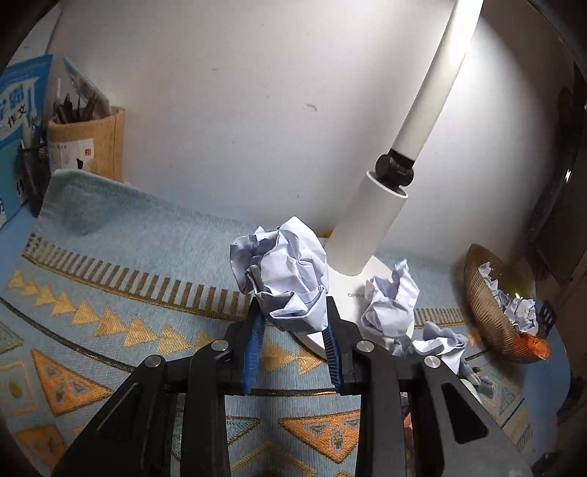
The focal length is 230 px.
**Question:** In this image, is the point at <168, 229> over 0.13 metres away from the camera? Answer yes or no.
**Answer:** Yes.

**Question:** How far back from the lens is the point at <250, 210>? (in m) Answer in a sentence.
**Answer:** Its depth is about 0.305 metres.

**Question:** Estimate the camera's range to the point at <343, 68>. (in m) Tell me briefly.
**Answer:** Approximately 0.200 metres.

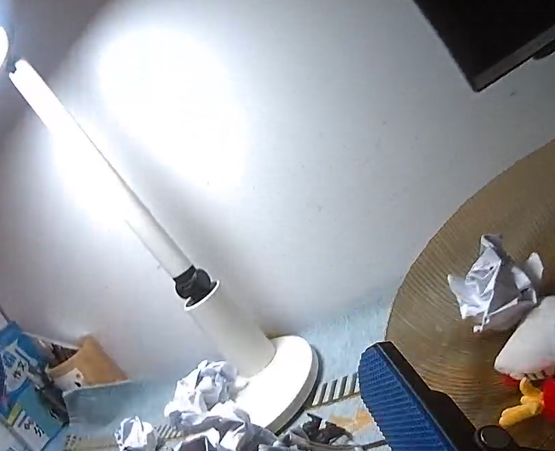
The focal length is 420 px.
**Question:** In this image, is the point at <331, 39> over 0.16 metres away from the camera? Answer yes or no.
**Answer:** Yes.

**Question:** How far back from the lens is the point at <476, 196>? (in m) Answer in a sentence.
**Answer:** Its depth is about 0.338 metres.

**Question:** Estimate the camera's range to the point at <107, 123>. (in m) Tell me briefly.
**Answer:** Approximately 0.468 metres.

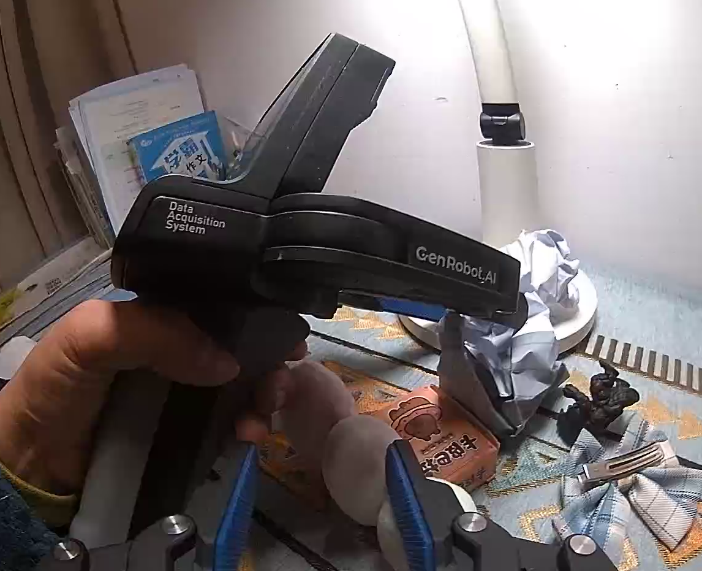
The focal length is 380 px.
**Question:** In this image, is the point at <41, 228> over 0.5 metres away from the camera? Answer yes or no.
**Answer:** Yes.

**Question:** How far back from the lens is the point at <303, 124>? (in m) Answer in a sentence.
**Answer:** Its depth is about 0.132 metres.

**Question:** Estimate the camera's range to the point at <449, 104>. (in m) Tell me briefly.
**Answer:** Approximately 0.396 metres.

